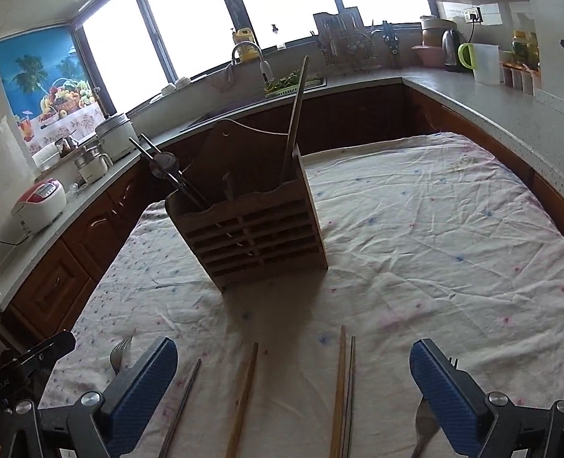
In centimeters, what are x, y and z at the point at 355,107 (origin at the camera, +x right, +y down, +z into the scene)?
(32.6, -56.0, 116.3)

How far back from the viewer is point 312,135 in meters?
1.283

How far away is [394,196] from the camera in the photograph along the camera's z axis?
0.396 metres

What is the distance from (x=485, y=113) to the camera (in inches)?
18.44

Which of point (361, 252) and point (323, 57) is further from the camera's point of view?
point (323, 57)

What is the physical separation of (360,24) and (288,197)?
153.2cm

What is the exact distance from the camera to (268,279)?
333mm

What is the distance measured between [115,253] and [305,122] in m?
1.096

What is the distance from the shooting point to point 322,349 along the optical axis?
9.34 inches

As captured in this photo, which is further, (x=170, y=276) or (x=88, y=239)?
(x=88, y=239)

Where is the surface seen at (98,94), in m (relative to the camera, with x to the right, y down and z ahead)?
(-1.584, -1.211, 1.834)

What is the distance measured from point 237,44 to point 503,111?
1.478m

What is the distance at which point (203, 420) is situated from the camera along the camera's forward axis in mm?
207

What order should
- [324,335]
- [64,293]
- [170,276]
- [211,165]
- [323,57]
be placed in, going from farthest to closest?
[323,57] → [64,293] → [170,276] → [211,165] → [324,335]

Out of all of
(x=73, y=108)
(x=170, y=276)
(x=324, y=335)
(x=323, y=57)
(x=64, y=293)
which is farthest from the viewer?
(x=73, y=108)

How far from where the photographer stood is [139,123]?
191.1 cm

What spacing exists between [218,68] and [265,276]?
1935 mm

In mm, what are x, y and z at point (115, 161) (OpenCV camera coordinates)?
(-1140, -493, 1649)

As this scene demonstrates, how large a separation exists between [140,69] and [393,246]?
93.44 inches

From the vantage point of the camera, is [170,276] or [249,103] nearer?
[170,276]

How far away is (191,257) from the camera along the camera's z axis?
435mm

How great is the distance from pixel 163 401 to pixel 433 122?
3.341 feet

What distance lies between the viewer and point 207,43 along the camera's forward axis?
1.678 metres
